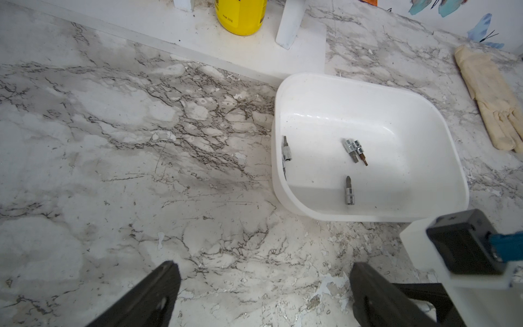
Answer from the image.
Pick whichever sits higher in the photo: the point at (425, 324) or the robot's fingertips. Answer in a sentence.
In the photo, the robot's fingertips appear higher than the point at (425, 324).

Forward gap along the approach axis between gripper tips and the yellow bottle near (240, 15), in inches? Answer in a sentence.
Moving straight along its axis, the tool tip reaches the level of the yellow bottle near (240, 15) after 10 in.

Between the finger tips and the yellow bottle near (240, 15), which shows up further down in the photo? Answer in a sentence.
The finger tips are further down in the photo.

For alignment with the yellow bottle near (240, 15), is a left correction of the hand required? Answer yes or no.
Yes.

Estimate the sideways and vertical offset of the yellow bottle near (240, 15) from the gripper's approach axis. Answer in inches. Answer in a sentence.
The sideways and vertical offset from the gripper's axis to the yellow bottle near (240, 15) is 1 in to the left and 6 in up.

